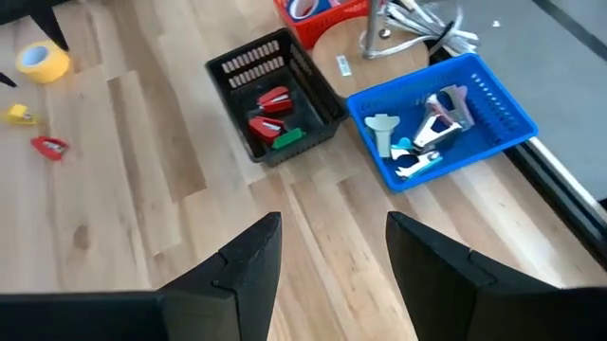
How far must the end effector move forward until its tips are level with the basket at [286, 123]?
282 mm.
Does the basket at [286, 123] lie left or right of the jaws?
Should be left.
